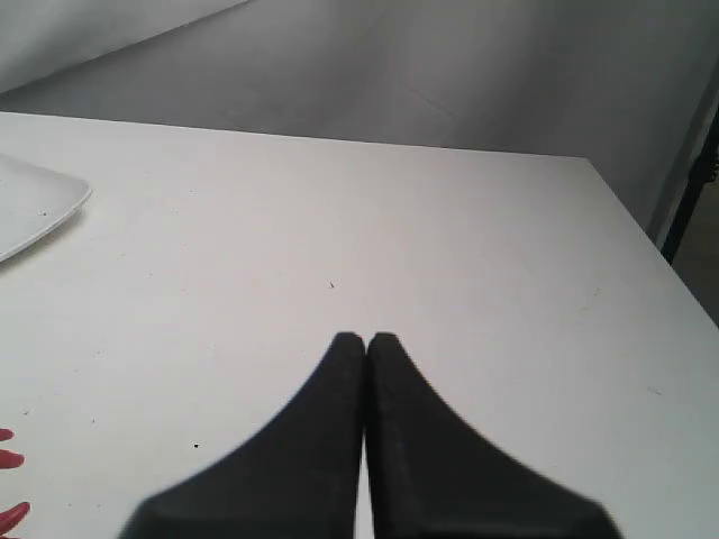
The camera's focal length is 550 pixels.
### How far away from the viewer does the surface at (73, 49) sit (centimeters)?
The camera is 81.7 cm from the surface at (73, 49).

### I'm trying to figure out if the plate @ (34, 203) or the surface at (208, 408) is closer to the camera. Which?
The surface at (208, 408), it seems.

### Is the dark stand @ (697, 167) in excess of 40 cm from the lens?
yes

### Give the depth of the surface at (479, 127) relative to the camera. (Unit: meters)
I'd say 0.825 m.

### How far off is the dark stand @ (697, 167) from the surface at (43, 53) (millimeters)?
Estimated: 980 mm.

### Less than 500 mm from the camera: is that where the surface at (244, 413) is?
yes

